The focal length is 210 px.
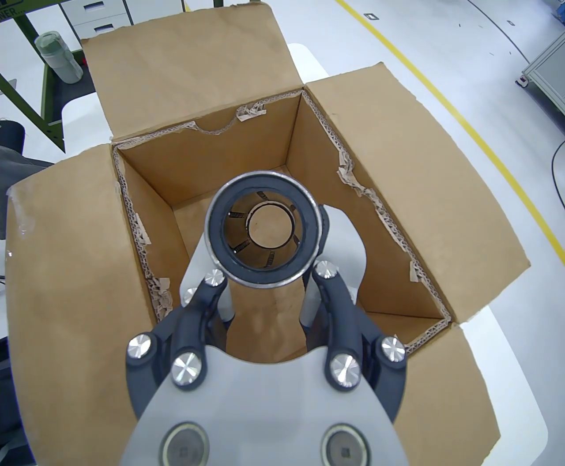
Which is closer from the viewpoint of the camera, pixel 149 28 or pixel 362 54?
pixel 149 28

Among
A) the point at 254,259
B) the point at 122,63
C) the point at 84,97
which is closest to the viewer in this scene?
the point at 254,259

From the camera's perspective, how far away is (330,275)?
0.083m

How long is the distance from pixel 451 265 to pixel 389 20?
272.8cm

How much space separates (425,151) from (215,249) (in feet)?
0.836

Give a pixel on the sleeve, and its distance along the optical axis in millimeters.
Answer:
(216, 230), 92 millimeters

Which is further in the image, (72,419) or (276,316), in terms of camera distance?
(276,316)

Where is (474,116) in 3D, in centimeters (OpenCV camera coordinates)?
(151.8, -81.5, 143.7)

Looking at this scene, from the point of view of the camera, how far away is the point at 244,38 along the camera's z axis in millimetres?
240

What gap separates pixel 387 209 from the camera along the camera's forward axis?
208mm

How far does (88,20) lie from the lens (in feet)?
3.634

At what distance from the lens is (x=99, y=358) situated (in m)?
0.147

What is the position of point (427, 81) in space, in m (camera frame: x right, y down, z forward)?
(1.210, -1.125, 1.532)

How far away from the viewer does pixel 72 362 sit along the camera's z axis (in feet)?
0.472

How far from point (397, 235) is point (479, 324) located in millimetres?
301

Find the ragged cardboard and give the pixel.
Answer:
(352, 176)

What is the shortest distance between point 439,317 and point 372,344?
16.9cm

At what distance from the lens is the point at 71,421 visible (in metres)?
0.131

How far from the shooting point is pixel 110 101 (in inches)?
8.21
